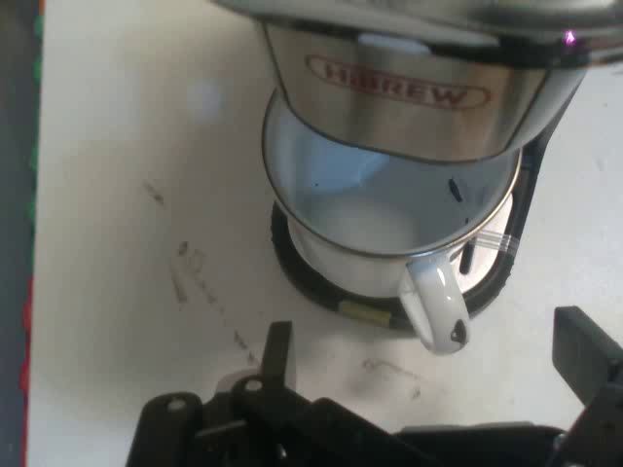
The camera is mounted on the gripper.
[request] Estimate depth: the surface at column 38, row 173. Use cm.
[reply] 32.1 cm
[request] Give me the depth of the surface at column 93, row 403. Use cm.
[reply] 27.6 cm
[request] Guess how far the surface at column 297, row 289 is from the lens. Use cm.
[reply] 28.6 cm
[request] If I drew a straight line from the surface at column 76, row 212 to the surface at column 534, row 161, how long would it be? Use cm.
[reply] 23.0 cm
[request] Find the distance between the surface at column 5, row 390 and the surface at column 93, row 403. Use cm.
[reply] 6.3 cm
[request] Depth to the surface at column 534, row 161, please. Use cm.
[reply] 27.5 cm
